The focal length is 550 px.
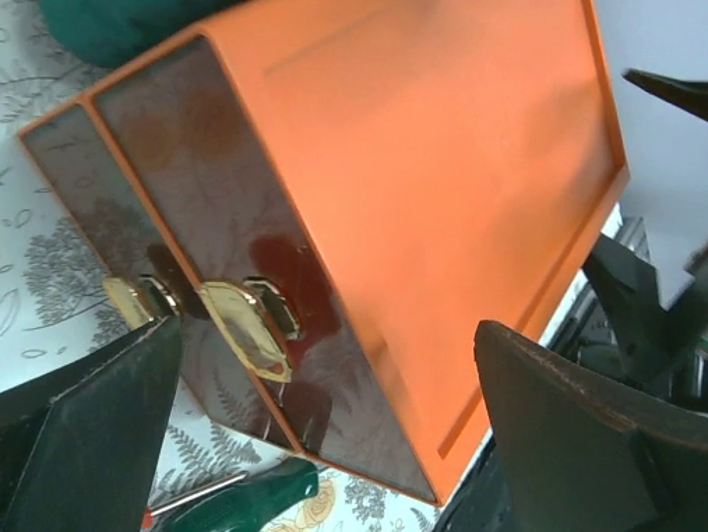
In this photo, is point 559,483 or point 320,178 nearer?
point 559,483

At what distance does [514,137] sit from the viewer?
0.734ft

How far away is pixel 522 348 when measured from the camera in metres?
0.12

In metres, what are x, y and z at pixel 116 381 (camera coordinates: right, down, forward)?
(-0.046, 0.022, 0.104)

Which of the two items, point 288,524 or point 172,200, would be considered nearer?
point 172,200

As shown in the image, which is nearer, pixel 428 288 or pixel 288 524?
pixel 428 288

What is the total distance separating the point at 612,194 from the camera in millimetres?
298

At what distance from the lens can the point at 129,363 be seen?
0.11 meters

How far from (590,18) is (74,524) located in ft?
1.00

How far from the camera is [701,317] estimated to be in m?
0.25

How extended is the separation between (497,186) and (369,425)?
0.10 m

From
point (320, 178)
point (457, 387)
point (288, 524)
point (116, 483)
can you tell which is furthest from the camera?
point (288, 524)

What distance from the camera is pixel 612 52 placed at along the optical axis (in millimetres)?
703

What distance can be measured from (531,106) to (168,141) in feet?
0.51

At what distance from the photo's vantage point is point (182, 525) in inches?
9.91

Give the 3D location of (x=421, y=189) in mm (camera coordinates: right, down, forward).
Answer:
(21, -25, 176)

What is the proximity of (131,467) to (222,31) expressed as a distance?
96 mm

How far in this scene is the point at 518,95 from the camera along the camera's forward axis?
227mm

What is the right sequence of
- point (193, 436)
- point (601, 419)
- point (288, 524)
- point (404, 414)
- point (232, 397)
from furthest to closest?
point (288, 524), point (193, 436), point (232, 397), point (404, 414), point (601, 419)

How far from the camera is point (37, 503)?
76mm

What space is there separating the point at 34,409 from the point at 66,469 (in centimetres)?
1.1

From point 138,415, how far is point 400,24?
13.3cm

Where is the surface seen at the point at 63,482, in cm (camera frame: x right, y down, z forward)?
(-4.6, 3.4, 8.4)
